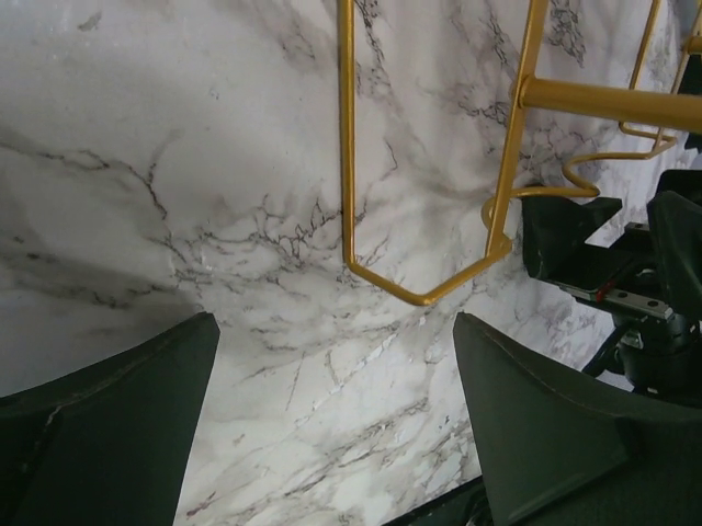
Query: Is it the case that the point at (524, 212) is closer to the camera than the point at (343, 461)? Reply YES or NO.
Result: NO
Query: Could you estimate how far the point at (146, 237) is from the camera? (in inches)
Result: Its depth is about 5.2 in.
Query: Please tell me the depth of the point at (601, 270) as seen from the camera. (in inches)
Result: The point at (601, 270) sits about 12.5 in away.
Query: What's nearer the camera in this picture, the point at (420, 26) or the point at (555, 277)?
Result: The point at (420, 26).
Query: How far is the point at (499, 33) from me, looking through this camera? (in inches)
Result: Approximately 8.6 in.
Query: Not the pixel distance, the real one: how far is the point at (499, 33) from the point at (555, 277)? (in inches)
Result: That's roughly 7.5 in.
